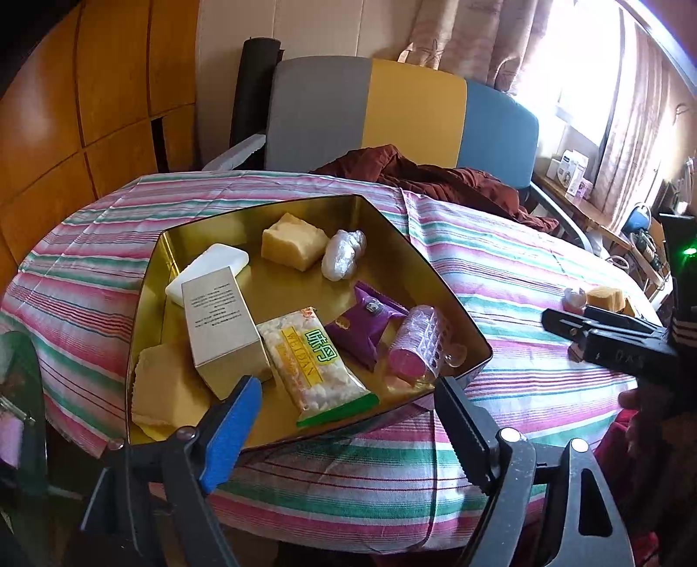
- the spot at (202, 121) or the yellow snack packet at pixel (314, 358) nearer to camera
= yellow snack packet at pixel (314, 358)
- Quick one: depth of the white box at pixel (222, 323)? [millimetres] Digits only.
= 177
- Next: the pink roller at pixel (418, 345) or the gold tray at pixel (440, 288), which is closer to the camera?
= pink roller
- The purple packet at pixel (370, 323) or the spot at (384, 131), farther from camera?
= spot at (384, 131)
